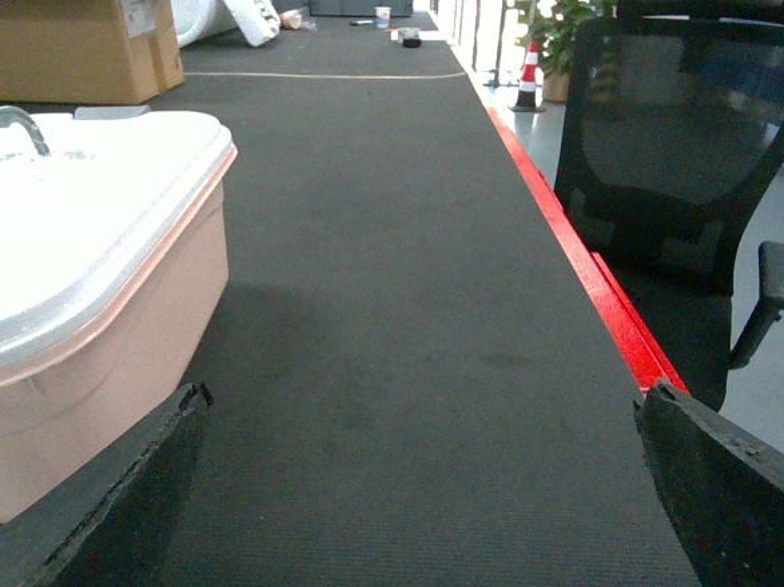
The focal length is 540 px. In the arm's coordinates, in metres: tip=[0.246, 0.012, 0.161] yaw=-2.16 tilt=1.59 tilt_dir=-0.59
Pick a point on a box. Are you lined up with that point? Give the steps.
Box: at (82, 347)
Where the gripper would land if lowered straight down: below the picture
Gap right in the picture ≈ -0.138 m
Gap up in the picture ≈ 0.111 m
Picture right, in the arm's axes = (cos(yaw), sin(yaw)) = (cos(-2.16), sin(-2.16)) = (-0.556, -0.831)
Picture up, in the arm's axes = (-sin(yaw), cos(yaw)) = (0.831, -0.556)
Move = gap right × picture right + gap up × picture up = -0.138 × (-0.556, -0.831) + 0.111 × (0.831, -0.556) = (0.169, 0.053) m
New position = tip + move = (0.246, 0.012) + (0.169, 0.053) = (0.415, 0.065) m
Length of the move = √(0.169² + 0.053²) = 0.177 m
Lined up (within 0.02 m)? 0.177 ≥ 0.02, so no
